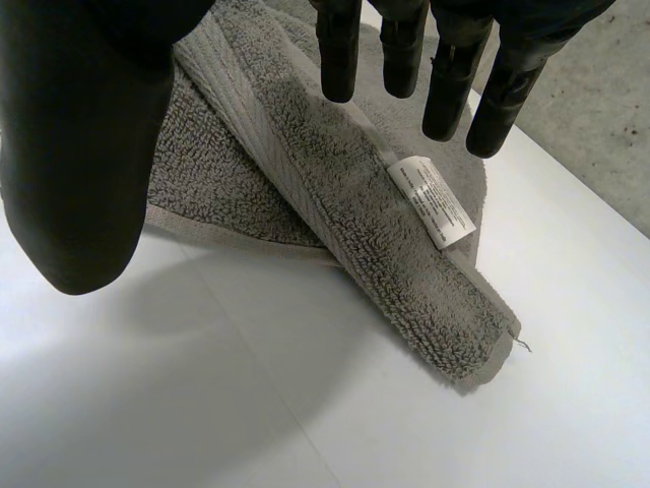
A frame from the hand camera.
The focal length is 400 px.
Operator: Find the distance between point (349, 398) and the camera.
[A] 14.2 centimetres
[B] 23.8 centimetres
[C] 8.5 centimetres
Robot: [A] 14.2 centimetres
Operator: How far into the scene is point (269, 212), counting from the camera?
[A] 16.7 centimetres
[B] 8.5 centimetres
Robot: [A] 16.7 centimetres
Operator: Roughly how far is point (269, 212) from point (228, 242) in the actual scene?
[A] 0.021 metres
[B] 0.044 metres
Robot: [A] 0.021 metres
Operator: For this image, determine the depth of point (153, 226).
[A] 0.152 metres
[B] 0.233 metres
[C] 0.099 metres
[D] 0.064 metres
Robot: [A] 0.152 metres
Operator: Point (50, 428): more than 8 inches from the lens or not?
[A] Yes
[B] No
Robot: [B] No
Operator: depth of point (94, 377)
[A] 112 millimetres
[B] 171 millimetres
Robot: [A] 112 millimetres
